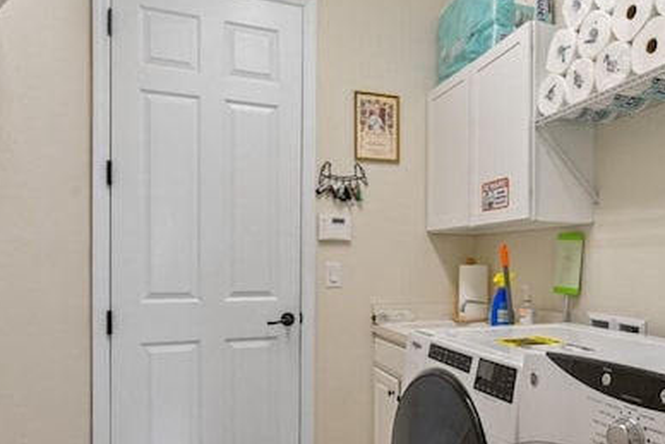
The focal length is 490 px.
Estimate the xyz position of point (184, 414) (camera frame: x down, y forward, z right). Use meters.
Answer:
(0.86, 2.23, -0.64)

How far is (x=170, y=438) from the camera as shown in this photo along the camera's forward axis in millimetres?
2214

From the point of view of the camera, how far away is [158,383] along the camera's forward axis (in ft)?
7.30

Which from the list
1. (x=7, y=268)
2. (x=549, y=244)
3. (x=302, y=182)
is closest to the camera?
(x=7, y=268)

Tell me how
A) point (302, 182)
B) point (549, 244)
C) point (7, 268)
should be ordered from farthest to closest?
point (302, 182), point (549, 244), point (7, 268)

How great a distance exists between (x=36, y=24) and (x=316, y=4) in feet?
4.24

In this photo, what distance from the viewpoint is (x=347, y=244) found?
2.46m

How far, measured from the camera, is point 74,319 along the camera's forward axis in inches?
75.7

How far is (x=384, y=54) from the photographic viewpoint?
2594mm

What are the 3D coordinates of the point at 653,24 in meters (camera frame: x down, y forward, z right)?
(-0.53, 1.24, 0.86)

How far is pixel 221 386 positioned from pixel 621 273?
1755mm

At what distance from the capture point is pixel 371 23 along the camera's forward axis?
2.59 m

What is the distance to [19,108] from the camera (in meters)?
1.45

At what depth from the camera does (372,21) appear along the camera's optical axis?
8.52 ft

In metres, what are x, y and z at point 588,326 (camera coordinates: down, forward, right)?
(0.40, 1.71, 0.98)

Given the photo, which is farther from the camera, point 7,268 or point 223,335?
point 223,335

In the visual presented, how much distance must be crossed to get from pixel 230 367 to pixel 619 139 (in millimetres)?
1890

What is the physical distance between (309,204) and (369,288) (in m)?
0.51

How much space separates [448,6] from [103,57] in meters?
1.57

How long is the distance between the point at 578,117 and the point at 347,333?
144 centimetres

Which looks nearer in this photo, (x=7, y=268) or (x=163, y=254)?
(x=7, y=268)

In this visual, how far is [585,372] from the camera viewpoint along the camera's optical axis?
31.3 inches
